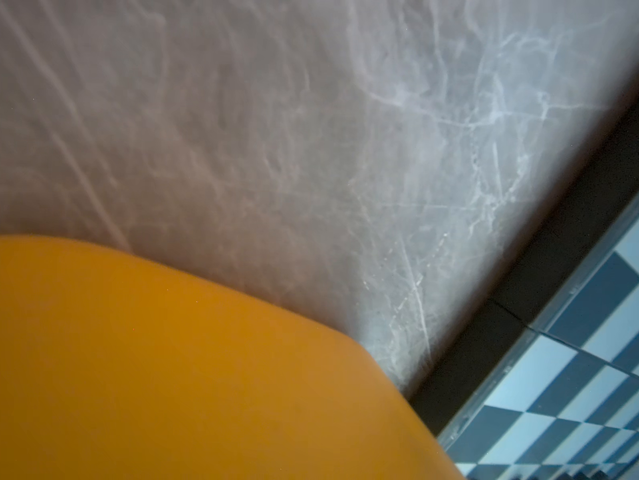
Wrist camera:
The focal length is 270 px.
* **lens-to-point at (415,155) distance:** 0.084 metres
* **closest between the point at (601,424) and the point at (378,445):** the point at (378,445)
* **distance between the point at (506,34) and the point at (209,79):** 0.082 metres
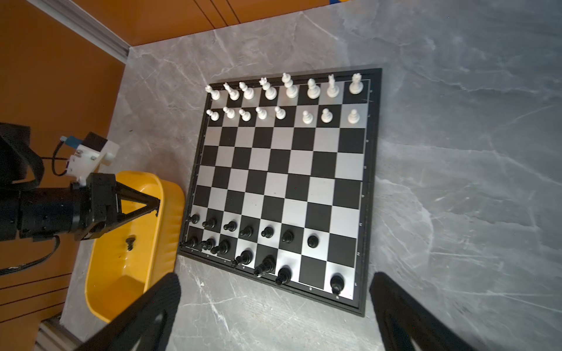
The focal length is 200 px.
* **lens-to-point at (372,318) distance:** 0.258 metres
* **distance between the point at (472,224) and the point at (372,318):** 0.165 metres
